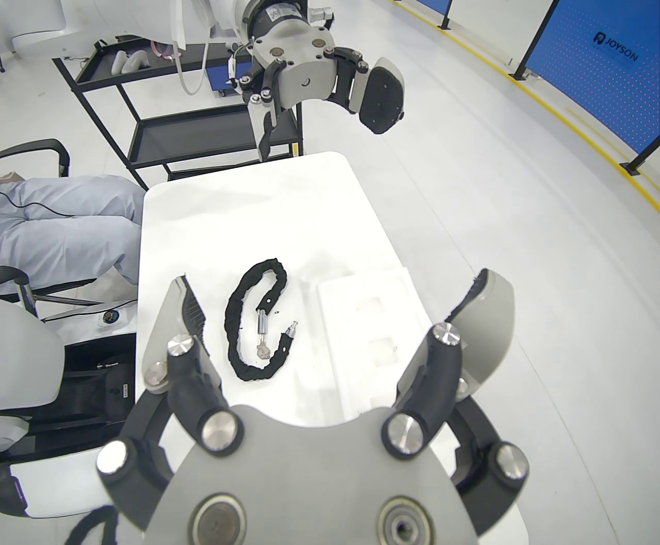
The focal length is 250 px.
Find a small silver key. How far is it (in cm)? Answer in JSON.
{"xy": [262, 351], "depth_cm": 48.7}
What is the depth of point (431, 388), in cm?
6.8
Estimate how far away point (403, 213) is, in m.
1.476
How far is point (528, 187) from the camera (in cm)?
164.0
